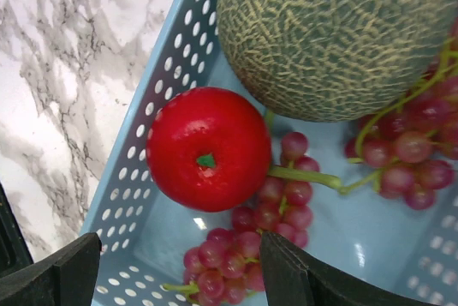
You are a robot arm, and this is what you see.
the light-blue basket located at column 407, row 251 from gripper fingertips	7 in
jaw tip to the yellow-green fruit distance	4 in
